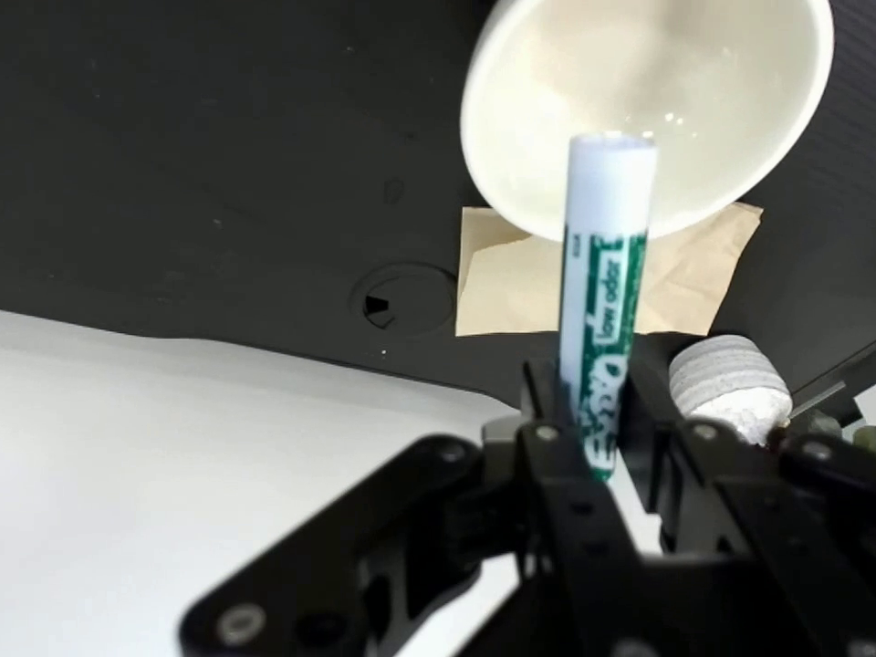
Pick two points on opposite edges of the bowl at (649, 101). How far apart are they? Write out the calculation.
Real size ≈ 13.3 cm
Opposite edges: (460, 120), (809, 120)
Size in the image = 809 - 460 = 349 px
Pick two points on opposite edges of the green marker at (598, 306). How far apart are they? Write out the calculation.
Real size ≈ 1.6 cm
Opposite edges: (560, 301), (636, 311)
Size in the image = √((636 - 560)² + (311 - 301)²) = 77 px
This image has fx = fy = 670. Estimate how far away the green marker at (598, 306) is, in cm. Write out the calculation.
Depth = focal length · real size / size in the image = 670 · 1.6 / 77 = 13.9 cm
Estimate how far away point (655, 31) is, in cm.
28.2
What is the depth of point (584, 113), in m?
0.303
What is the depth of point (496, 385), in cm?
51.0
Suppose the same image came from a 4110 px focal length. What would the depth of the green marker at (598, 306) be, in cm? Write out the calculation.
Depth = focal length · real size / size in the image = 4110 · 1.6 / 77 = 85.4 cm
